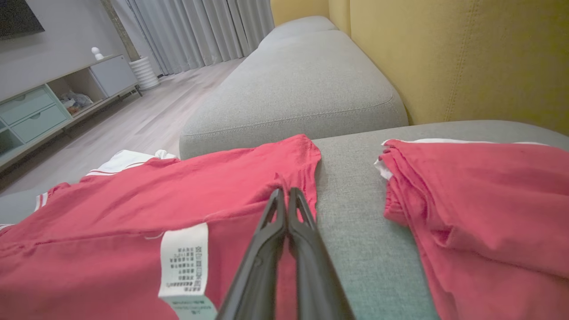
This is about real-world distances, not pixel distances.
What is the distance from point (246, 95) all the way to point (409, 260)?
522mm

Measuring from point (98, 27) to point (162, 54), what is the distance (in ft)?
3.009

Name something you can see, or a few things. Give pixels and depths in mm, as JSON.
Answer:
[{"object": "folded red garment", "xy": [479, 200], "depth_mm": 125}]

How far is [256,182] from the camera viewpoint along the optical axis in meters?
0.239

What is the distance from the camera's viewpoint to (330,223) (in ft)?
0.590

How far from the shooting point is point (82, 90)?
209.9 cm

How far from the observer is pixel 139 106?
222.8cm

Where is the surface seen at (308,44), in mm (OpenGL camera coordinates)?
(97, 552, -900)

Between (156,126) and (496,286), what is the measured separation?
191.9 cm

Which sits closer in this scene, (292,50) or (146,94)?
(292,50)

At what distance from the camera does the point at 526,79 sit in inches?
12.31

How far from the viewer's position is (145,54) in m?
3.059

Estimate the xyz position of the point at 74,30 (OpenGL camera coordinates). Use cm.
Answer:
(-216.1, 151.4, -211.3)

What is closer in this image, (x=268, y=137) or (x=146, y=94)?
(x=268, y=137)

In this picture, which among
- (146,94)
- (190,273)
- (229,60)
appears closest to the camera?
(190,273)

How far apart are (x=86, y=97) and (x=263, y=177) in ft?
9.130

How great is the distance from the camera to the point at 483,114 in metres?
0.356

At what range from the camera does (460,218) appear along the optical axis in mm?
115
